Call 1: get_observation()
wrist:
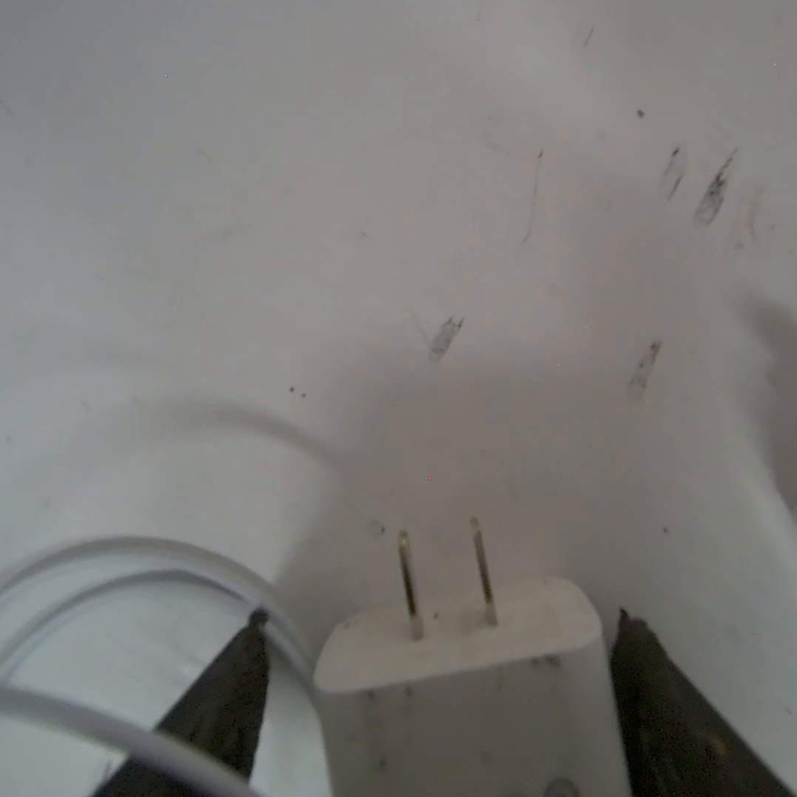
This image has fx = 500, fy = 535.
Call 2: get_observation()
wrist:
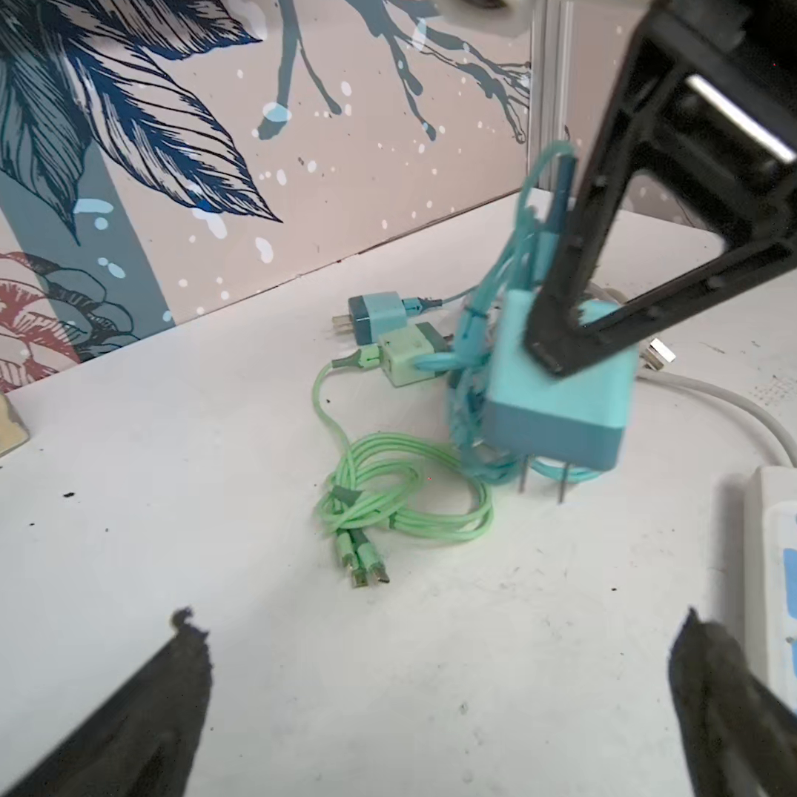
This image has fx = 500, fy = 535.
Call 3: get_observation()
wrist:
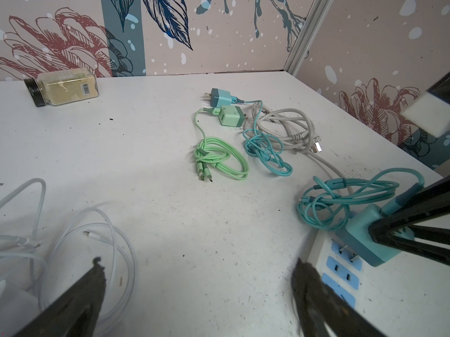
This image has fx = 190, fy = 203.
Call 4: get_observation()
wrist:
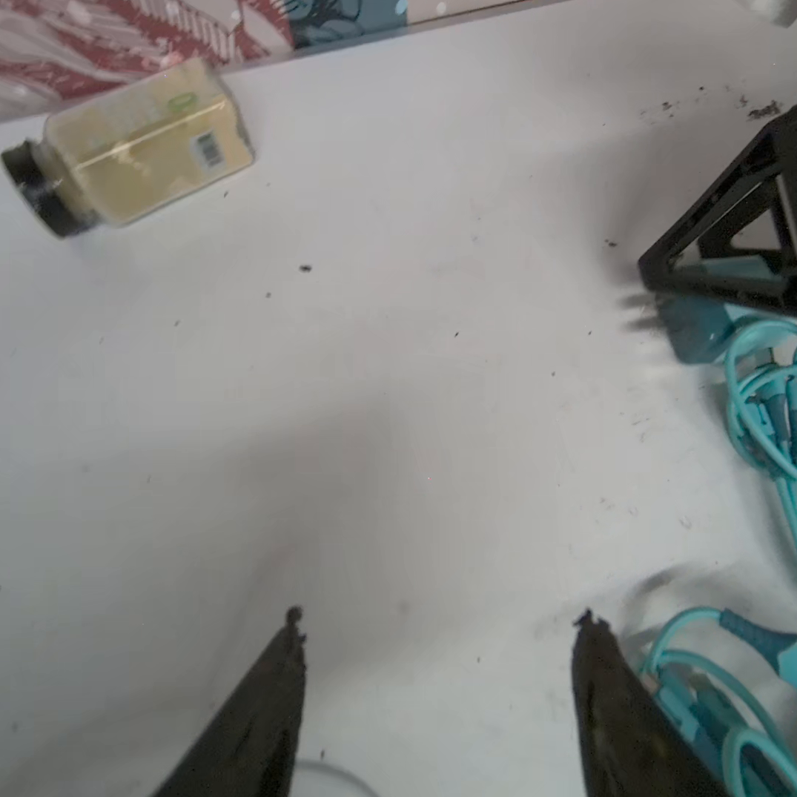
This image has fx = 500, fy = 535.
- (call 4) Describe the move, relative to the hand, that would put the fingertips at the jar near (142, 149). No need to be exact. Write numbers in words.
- left five inches, up three inches, forward eight inches
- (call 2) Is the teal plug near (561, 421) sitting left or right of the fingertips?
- right
